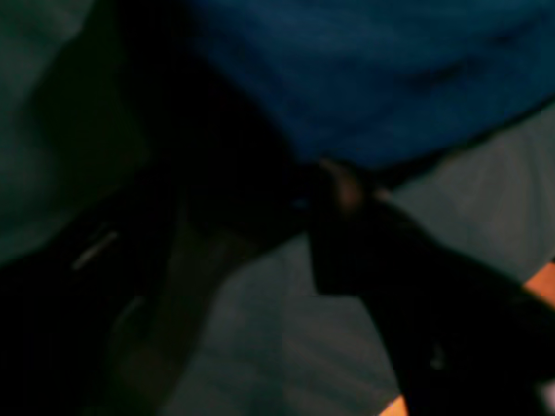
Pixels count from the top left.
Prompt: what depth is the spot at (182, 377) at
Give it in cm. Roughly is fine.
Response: Maybe 13 centimeters.

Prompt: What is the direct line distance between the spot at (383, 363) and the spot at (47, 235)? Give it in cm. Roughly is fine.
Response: About 17 centimeters.

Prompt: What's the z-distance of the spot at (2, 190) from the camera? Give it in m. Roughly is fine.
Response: The depth is 0.10 meters.

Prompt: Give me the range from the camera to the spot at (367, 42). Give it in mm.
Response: The spot at (367, 42) sits about 162 millimeters away.

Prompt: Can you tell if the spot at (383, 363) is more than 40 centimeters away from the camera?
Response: No.

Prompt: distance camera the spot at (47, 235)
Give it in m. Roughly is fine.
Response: The camera is 0.11 meters from the spot at (47, 235).

